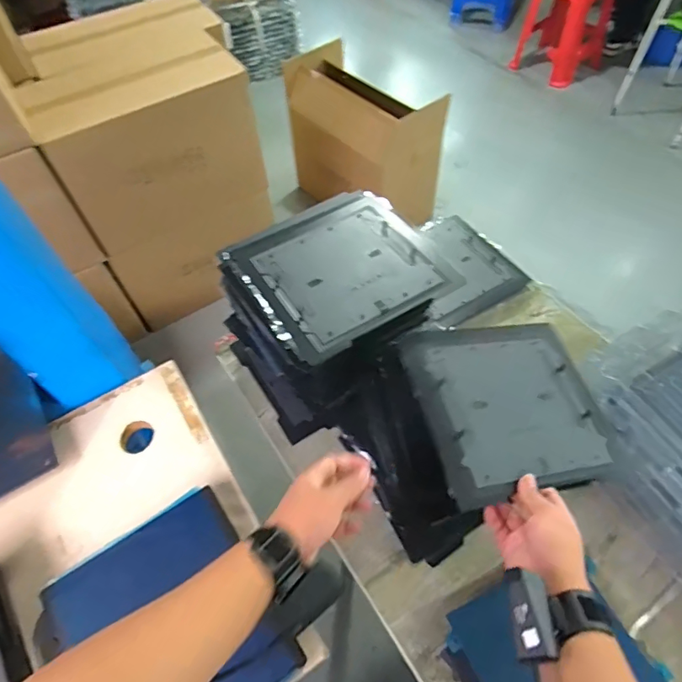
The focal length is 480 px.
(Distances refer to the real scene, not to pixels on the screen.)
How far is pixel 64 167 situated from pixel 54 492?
3.765ft

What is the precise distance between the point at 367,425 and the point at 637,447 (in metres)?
0.376

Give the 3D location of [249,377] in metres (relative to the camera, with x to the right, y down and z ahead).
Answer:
(-0.174, 0.070, 0.923)

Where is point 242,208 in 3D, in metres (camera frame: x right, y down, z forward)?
(-0.392, -0.525, 1.919)

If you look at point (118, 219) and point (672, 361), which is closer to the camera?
point (672, 361)

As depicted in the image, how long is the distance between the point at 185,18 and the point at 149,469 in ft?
5.619

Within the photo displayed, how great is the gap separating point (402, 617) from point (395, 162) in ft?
5.687

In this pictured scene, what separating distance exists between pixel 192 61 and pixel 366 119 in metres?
0.737

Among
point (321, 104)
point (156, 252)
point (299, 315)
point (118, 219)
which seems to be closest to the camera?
point (299, 315)

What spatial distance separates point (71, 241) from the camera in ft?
5.564

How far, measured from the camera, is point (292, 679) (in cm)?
57.6

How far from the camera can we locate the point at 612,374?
717 mm

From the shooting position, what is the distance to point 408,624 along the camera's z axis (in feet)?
2.187

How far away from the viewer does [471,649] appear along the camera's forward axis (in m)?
0.615

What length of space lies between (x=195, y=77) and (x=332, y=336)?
1.275 m

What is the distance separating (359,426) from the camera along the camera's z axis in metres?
0.765

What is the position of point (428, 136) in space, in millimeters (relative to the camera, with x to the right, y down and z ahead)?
(343, -804, 1907)

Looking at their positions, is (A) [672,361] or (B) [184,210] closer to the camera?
(A) [672,361]

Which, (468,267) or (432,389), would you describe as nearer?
(432,389)

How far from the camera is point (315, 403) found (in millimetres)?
737

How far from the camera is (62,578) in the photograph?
640mm

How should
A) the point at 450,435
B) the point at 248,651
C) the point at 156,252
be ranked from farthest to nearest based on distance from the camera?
the point at 156,252 → the point at 450,435 → the point at 248,651

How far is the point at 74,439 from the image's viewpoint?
2.600 ft
